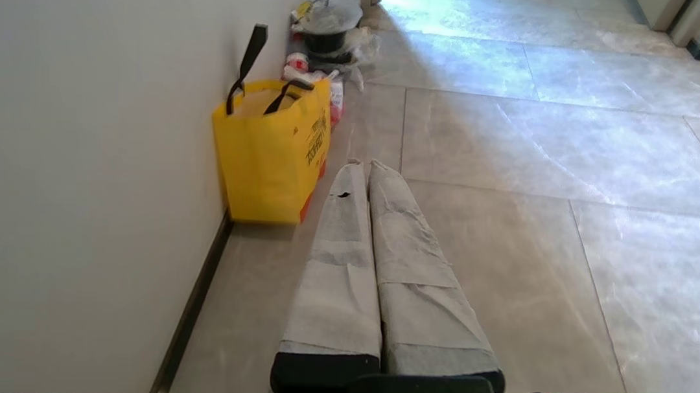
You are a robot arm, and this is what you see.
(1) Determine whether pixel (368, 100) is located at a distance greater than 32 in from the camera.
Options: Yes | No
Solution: Yes
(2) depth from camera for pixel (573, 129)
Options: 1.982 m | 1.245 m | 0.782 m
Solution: 1.245 m
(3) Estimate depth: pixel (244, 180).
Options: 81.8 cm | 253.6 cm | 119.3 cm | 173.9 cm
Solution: 81.8 cm
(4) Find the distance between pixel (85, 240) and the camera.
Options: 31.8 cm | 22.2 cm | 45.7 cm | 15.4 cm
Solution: 45.7 cm
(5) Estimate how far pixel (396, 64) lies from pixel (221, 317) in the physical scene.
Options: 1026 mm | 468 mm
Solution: 1026 mm
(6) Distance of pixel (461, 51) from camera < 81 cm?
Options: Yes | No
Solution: No
